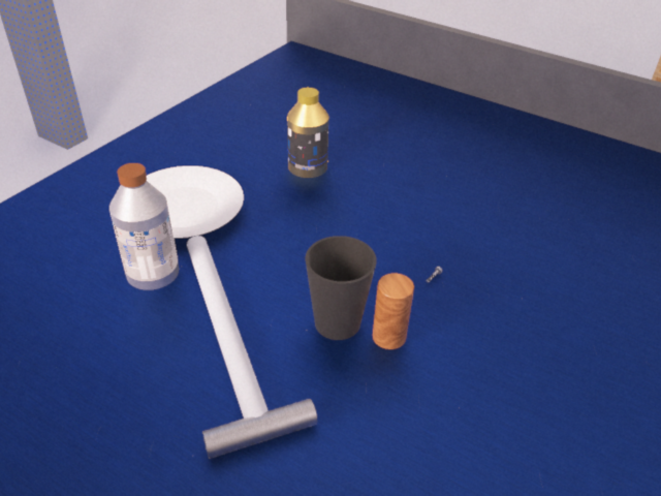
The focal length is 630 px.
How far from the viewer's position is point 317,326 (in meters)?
0.74

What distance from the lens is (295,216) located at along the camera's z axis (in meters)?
0.91

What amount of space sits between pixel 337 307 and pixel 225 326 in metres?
0.13

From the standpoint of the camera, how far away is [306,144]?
37.19 inches

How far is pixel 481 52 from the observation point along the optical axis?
1.15 metres

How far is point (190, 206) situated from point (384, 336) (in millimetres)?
367

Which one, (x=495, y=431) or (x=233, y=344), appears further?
(x=233, y=344)

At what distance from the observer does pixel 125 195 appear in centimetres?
71.6

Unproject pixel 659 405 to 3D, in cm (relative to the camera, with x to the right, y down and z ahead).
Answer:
(35.6, 17.0, 67.8)

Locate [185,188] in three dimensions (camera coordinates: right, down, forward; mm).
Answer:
(-216, -88, 947)

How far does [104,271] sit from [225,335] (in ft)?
0.70

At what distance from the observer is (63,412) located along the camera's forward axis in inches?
25.73

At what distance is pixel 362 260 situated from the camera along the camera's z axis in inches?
28.40

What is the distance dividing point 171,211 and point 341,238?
305 millimetres

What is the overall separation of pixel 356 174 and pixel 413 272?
0.23 m

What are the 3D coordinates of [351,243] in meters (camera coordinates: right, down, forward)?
(0.024, -0.005, 0.719)

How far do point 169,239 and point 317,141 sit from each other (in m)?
0.29

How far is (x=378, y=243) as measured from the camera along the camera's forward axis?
87.0 centimetres

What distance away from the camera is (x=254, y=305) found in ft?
2.54
